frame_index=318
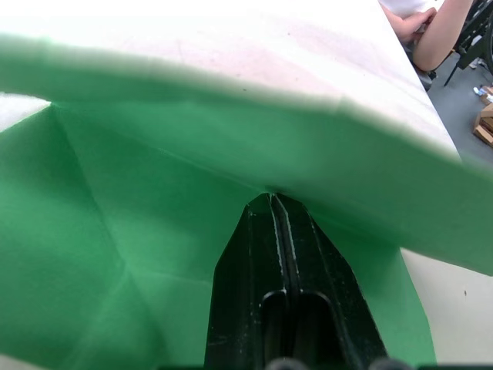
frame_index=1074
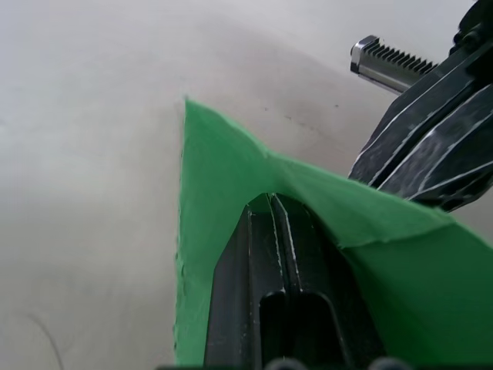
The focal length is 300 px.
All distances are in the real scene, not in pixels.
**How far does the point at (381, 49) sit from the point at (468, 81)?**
5.6 centimetres

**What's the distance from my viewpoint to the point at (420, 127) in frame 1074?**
7.7 centimetres

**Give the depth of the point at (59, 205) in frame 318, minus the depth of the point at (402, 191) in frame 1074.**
2.1 centimetres

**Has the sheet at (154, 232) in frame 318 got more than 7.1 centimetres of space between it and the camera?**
yep

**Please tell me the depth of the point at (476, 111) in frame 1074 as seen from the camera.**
7.2 centimetres

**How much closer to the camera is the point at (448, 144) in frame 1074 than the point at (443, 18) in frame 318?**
76.7 centimetres

